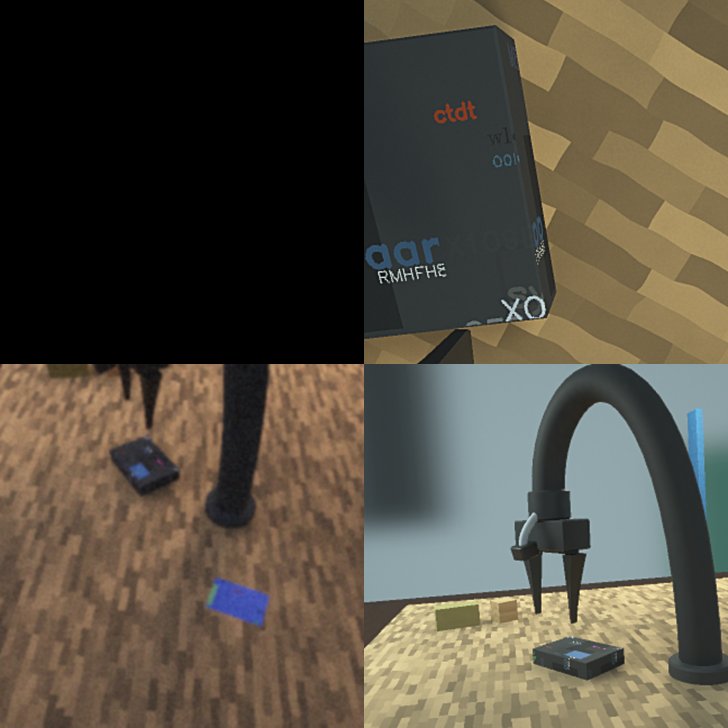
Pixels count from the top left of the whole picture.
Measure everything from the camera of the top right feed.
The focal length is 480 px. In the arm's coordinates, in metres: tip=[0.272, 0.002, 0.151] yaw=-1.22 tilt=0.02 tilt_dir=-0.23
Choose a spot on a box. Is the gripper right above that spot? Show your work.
Box: at (403, 189)
Where the gripper would land: (650, 282)
Error right in the picture ≈ -0.074 m
Error up in the picture ≈ 0.039 m
Picture right, in the arm's axes = (cos(yaw), sin(yaw)) = (cos(-1.22), sin(-1.22)) = (0.344, -0.939)
Picture up, in the arm's axes = (-sin(yaw), cos(yaw)) = (0.939, 0.344)
Move = error right × picture right + error up × picture up = -0.074 × (0.344, -0.939) + 0.039 × (0.939, 0.344) = (0.011, 0.083) m
Goal = tip + move = (0.272, 0.002) + (0.011, 0.083) = (0.283, 0.085) m
Distance to move = √(0.011² + 0.083²) = 0.084 m
Lined up (within 0.02 m)? 0.084 ≥ 0.02, so no
